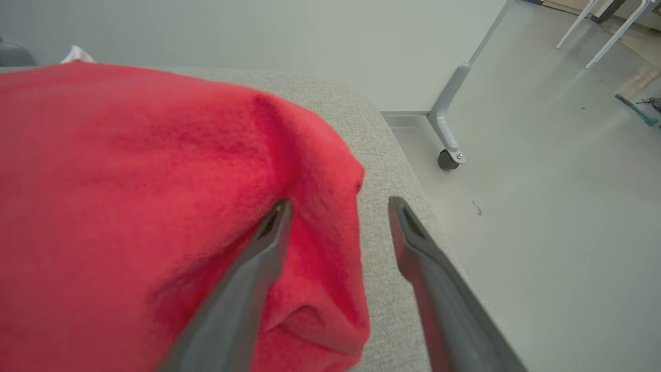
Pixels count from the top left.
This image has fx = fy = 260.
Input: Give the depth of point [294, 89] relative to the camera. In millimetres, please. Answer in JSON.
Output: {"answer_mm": 276}
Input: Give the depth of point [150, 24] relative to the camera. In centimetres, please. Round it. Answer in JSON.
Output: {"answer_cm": 43}
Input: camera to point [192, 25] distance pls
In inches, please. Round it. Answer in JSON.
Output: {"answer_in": 17}
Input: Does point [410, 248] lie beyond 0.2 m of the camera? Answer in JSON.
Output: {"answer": false}
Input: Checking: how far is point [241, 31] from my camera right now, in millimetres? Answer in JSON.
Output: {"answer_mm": 476}
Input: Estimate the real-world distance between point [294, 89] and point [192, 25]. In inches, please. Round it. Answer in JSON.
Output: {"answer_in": 13}
